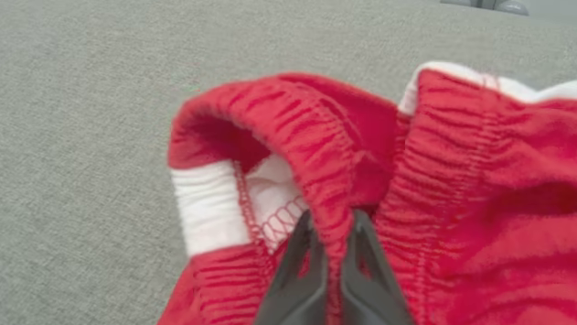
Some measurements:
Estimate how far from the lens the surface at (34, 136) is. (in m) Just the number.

0.243

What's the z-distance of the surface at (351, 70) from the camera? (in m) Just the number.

0.245

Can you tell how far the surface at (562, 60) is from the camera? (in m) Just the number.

0.236

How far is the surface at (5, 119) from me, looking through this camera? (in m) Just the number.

0.257

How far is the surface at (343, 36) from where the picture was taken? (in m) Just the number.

0.273

